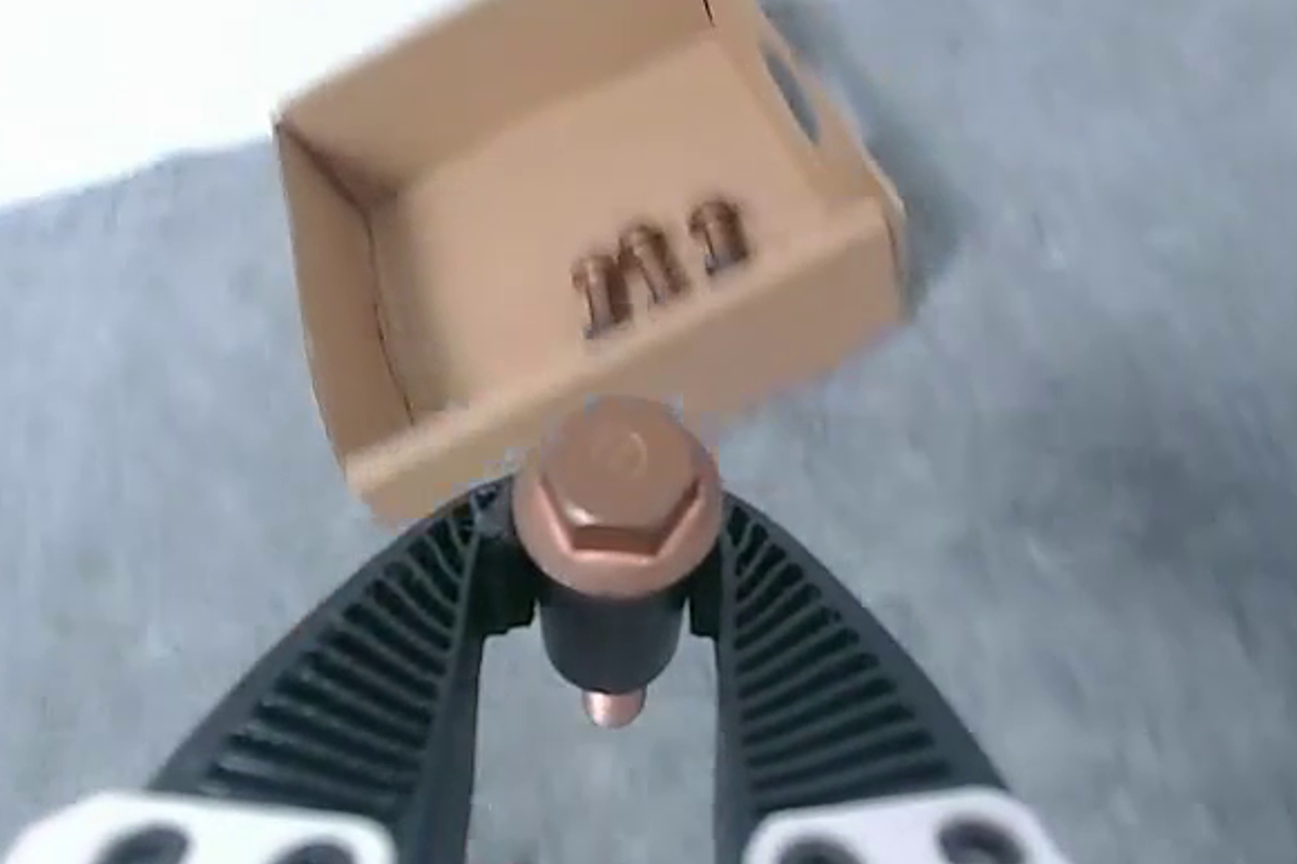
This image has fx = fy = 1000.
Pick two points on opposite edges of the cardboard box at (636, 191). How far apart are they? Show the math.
True size ≈ 19.8 cm
Endpoints: (308, 361), (824, 94)
Size in the image = sqrt((824 - 308)^2 + (361 - 94)^2) = 581 px
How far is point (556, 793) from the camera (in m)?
0.311
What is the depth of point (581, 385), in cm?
30.6
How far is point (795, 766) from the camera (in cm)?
8.4
